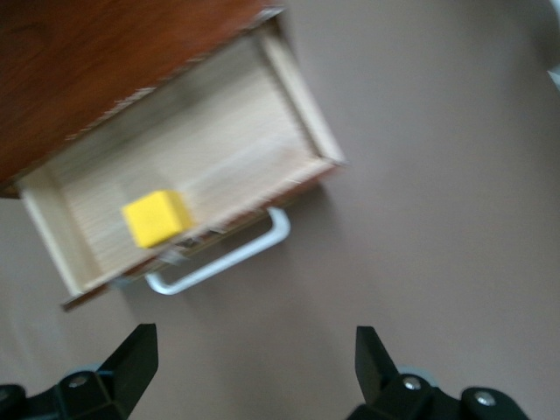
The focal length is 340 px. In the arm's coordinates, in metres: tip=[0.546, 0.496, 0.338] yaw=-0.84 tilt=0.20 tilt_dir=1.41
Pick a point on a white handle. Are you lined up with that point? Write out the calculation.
White handle: at (278, 232)
Going straight down, the gripper lands at: (302, 260)
Error right in the picture ~ -0.016 m
Error up in the picture ~ 0.045 m
Picture right, in the arm's axes = (cos(yaw), sin(yaw)) = (cos(-0.84), sin(-0.84)) = (0.667, -0.745)
Picture up, in the arm's axes = (-sin(yaw), cos(yaw)) = (0.745, 0.667)
Move = error right * picture right + error up * picture up = -0.016 * (0.667, -0.745) + 0.045 * (0.745, 0.667) = (0.023, 0.042) m
New position = tip + move = (0.546, 0.496) + (0.023, 0.042) = (0.569, 0.538) m
Distance to move = sqrt(0.023**2 + 0.042**2) = 0.048 m
Lined up (within 0.02 m)? 0.048 >= 0.02, so no
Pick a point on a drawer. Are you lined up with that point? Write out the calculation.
Drawer: at (234, 136)
Going straight down, the gripper lands at: (302, 260)
Error right in the picture ~ -0.069 m
Error up in the picture ~ 0.156 m
Picture right, in the arm's axes = (cos(yaw), sin(yaw)) = (cos(-0.84), sin(-0.84)) = (0.667, -0.745)
Picture up, in the arm's axes = (-sin(yaw), cos(yaw)) = (0.745, 0.667)
Move = error right * picture right + error up * picture up = -0.069 * (0.667, -0.745) + 0.156 * (0.745, 0.667) = (0.070, 0.155) m
New position = tip + move = (0.546, 0.496) + (0.070, 0.155) = (0.616, 0.651) m
Distance to move = sqrt(0.070**2 + 0.155**2) = 0.170 m
Lined up (within 0.02 m)? 0.170 >= 0.02, so no
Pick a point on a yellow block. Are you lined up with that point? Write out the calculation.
Yellow block: at (158, 216)
Going straight down, the gripper lands at: (302, 260)
Error right in the picture ~ -0.139 m
Error up in the picture ~ 0.063 m
Picture right, in the arm's axes = (cos(yaw), sin(yaw)) = (cos(-0.84), sin(-0.84)) = (0.667, -0.745)
Picture up, in the arm's axes = (-sin(yaw), cos(yaw)) = (0.745, 0.667)
Move = error right * picture right + error up * picture up = -0.139 * (0.667, -0.745) + 0.063 * (0.745, 0.667) = (-0.046, 0.146) m
New position = tip + move = (0.546, 0.496) + (-0.046, 0.146) = (0.500, 0.642) m
Distance to move = sqrt((-0.046)**2 + 0.146**2) = 0.153 m
Lined up (within 0.02 m)? 0.153 >= 0.02, so no
